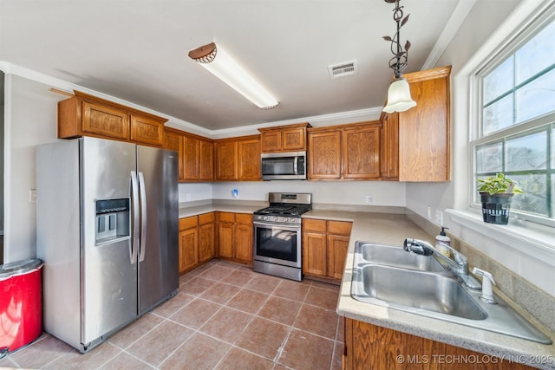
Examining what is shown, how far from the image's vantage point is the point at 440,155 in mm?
1432

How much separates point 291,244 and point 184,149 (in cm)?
230

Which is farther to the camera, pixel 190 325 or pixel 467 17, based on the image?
pixel 190 325

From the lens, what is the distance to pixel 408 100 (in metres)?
1.11

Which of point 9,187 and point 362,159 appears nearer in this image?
point 9,187

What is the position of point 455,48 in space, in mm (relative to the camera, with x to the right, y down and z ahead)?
(1240, -953, 1371)

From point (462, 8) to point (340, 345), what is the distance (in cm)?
259

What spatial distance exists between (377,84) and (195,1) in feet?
6.39

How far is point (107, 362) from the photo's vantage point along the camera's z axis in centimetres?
154

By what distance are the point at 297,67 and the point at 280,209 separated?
2004mm

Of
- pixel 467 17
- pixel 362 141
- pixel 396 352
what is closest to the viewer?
pixel 396 352

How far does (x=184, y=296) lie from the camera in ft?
7.91

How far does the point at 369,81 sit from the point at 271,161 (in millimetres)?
1740

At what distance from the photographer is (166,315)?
6.80 ft

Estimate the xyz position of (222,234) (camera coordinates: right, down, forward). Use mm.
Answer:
(-965, 866, 3455)

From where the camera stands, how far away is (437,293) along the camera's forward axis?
113 centimetres

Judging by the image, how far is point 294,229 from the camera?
2834 millimetres

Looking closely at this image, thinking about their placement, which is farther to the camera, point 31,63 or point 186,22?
point 31,63

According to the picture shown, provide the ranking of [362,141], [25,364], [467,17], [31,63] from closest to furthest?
[467,17] < [25,364] < [31,63] < [362,141]

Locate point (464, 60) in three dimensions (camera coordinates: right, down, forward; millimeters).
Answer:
(1188, -794, 1253)

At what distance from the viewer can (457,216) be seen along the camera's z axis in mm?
1260

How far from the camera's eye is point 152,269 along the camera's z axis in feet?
7.04

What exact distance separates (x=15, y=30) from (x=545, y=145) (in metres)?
3.22
